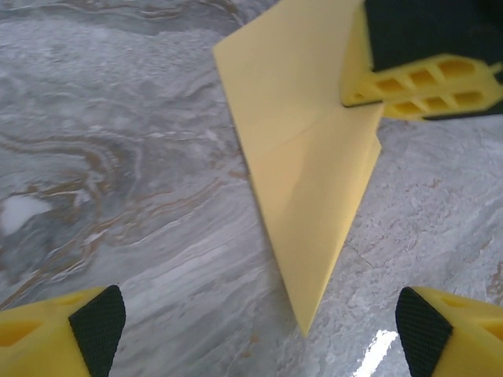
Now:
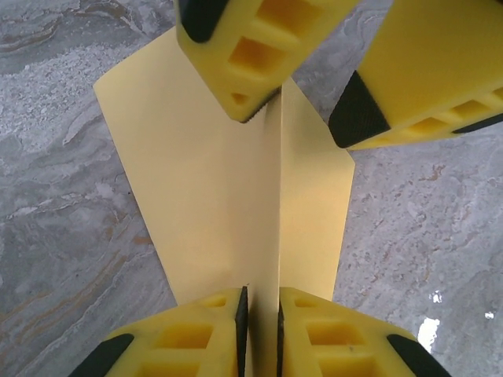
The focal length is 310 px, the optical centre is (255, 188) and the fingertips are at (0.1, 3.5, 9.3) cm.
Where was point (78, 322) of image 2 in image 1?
[188, 214]
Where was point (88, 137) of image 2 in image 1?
[203, 95]
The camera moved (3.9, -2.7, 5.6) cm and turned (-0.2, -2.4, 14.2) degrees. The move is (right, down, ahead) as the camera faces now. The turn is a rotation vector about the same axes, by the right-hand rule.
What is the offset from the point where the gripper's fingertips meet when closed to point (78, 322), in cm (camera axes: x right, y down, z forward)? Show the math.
Match in image 1: (188, 214)
Lens distortion: small
Without the rotation = (188, 214) rotated by (0.2, 2.4, -14.2) degrees = (210, 227)
Shift in x = 210 - 78 = 132 px
Pixels from centre = 210 - 255 = -45 px
Depth = (focal length * move right - pixels from centre * move ahead) / shift = (310 * 3.9 - (-45) * 5.6) / 132 = (1209 - (-252)) / 132 = 1461 / 132 = 11.1 cm
Right of the camera = (x - centre x) * depth / focal length = (78 - 255) * 11.1 / 310 = -6.3 cm
Down from the camera = (y - centre y) * depth / focal length = (322 - 188) * 11.1 / 310 = 4.8 cm
Offset = (right, down, depth) - fingertips = (-6.3, 4.8, 11.1) - (0.1, 3.5, 9.3) = (-6.4, 1.3, 1.8) cm
Would closing now pinch that exact spot? no
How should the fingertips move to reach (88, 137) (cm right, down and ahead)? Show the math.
Match in image 1: (203, 95)
Lens distortion: small
Without the rotation = (203, 95) rotated by (0.2, 2.4, -14.2) degrees = (195, 108)
Shift in x = 195 - 88 = 107 px
Pixels from centre = 195 - 255 = -60 px
Depth = (focal length * move right - pixels from centre * move ahead) / shift = (310 * 3.9 - (-60) * 5.6) / 107 = (1209 - (-336)) / 107 = 1545 / 107 = 14.4 cm
Right of the camera = (x - centre x) * depth / focal length = (88 - 255) * 14.4 / 310 = -7.8 cm
Down from the camera = (y - centre y) * depth / focal length = (137 - 188) * 14.4 / 310 = -2.4 cm
Offset = (right, down, depth) - fingertips = (-7.8, -2.4, 14.4) - (0.1, 3.5, 9.3) = (-7.9, -5.9, 5.1) cm
Would closing now pinch that exact spot? no
